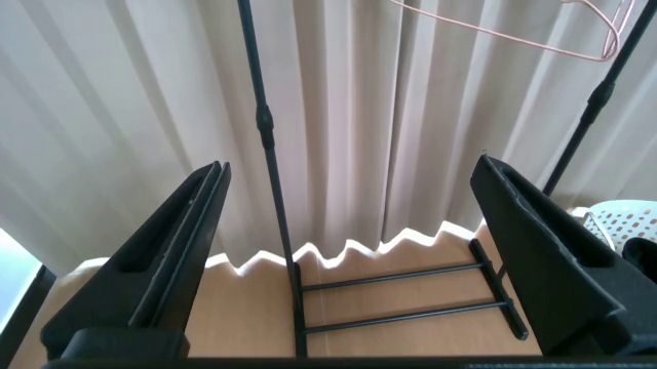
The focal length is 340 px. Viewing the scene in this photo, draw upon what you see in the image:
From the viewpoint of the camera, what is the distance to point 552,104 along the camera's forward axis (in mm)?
1079

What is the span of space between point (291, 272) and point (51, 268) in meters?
1.091

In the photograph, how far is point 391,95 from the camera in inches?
36.80

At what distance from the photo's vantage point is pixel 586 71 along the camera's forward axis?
0.990 meters

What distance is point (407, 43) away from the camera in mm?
857

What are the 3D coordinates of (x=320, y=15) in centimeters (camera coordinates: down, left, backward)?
(-39.2, 1.0, -78.3)

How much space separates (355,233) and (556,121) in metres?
0.825

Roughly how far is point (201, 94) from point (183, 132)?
0.137m

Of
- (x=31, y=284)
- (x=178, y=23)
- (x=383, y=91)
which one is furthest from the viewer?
(x=31, y=284)

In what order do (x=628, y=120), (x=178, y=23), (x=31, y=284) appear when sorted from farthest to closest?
(x=31, y=284)
(x=628, y=120)
(x=178, y=23)

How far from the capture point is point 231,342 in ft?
3.935

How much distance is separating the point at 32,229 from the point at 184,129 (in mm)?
800

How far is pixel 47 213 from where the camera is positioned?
1.176 m

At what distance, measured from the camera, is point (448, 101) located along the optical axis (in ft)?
3.284

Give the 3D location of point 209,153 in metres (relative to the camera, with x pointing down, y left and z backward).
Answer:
(-0.092, 0.355, -1.032)

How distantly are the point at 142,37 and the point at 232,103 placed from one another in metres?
0.257

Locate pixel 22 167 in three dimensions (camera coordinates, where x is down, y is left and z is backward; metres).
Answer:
(-0.046, 0.933, -1.020)

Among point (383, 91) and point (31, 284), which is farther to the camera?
point (31, 284)

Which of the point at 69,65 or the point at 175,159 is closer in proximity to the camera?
the point at 69,65

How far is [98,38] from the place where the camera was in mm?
776

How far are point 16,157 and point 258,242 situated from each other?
821 mm

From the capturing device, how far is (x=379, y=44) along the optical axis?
85.5 cm

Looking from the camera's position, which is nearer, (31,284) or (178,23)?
(178,23)
